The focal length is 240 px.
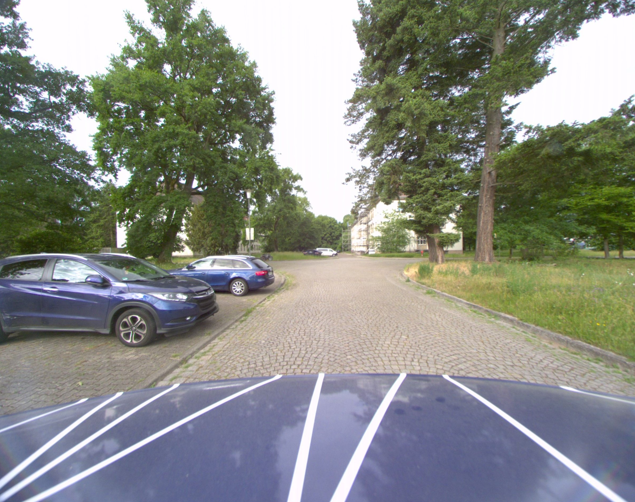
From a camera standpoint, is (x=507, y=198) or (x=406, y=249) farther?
(x=406, y=249)

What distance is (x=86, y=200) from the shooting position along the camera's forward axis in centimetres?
1514

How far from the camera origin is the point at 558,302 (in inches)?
227

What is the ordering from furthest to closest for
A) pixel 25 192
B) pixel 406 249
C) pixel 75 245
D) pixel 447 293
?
pixel 406 249, pixel 75 245, pixel 25 192, pixel 447 293

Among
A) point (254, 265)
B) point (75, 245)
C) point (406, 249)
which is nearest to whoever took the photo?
point (254, 265)

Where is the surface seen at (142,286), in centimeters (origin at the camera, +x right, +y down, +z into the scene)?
(-341, 70, 479)

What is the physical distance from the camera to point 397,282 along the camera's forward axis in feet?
40.1

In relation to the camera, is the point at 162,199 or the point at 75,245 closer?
the point at 162,199

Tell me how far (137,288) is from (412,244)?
167 ft

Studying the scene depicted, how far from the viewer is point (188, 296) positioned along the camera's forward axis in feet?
15.3

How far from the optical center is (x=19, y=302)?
4092 mm

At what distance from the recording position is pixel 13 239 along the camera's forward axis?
73.1ft

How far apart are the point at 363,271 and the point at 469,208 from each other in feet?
37.9

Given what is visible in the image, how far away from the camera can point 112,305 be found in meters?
4.06

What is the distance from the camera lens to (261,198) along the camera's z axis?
2604 centimetres

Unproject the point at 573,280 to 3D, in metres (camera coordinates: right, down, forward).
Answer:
(9.44, 1.09, 8.68)

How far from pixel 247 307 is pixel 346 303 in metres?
3.14

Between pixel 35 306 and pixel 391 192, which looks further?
pixel 391 192

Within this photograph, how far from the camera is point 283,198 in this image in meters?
59.4

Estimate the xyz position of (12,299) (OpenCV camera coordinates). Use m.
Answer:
(-5.00, 0.80, 4.07)

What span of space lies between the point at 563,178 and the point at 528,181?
4451mm

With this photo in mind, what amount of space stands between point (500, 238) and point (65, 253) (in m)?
33.8

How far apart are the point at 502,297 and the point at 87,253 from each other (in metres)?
32.5
